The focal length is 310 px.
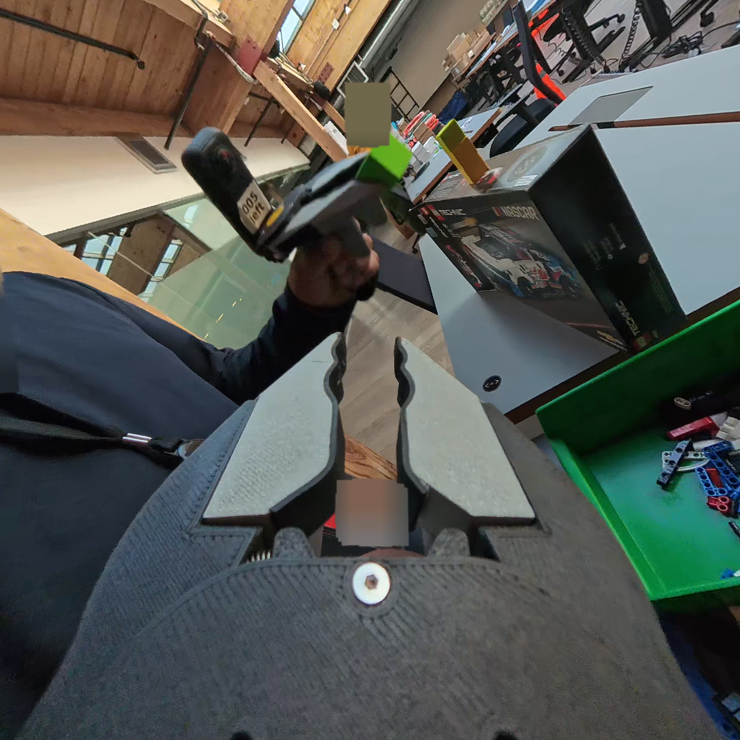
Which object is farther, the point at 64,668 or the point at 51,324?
the point at 51,324

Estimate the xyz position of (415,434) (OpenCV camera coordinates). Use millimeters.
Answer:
(12, 17, 83)

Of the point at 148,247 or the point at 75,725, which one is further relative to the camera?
the point at 148,247

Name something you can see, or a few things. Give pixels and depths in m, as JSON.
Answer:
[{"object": "grey table", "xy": [500, 340], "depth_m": 0.603}, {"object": "yellow-green block", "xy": [450, 136], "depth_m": 0.403}, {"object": "black printed box", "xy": [552, 244], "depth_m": 0.333}, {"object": "green tray", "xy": [624, 500], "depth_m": 0.366}, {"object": "ochre block", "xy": [470, 162], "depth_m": 0.414}]

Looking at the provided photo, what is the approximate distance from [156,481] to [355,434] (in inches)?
87.79

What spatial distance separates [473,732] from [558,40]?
252.69 inches

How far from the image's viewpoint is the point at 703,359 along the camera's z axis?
13.36 inches

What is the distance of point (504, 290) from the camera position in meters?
0.667

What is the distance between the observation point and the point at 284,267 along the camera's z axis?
13.614 ft

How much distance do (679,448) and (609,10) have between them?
635.1 cm

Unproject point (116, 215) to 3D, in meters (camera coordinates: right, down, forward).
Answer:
(-2.082, -1.273, 2.555)

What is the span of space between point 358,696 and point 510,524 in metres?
0.039

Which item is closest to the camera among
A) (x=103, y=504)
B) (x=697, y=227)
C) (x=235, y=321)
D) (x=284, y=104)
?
(x=103, y=504)

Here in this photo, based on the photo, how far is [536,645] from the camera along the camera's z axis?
0.043 meters

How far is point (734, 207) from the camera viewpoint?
416 millimetres

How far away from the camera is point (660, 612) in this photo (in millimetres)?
277

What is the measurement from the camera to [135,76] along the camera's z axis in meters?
3.241

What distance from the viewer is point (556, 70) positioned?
162.38 inches
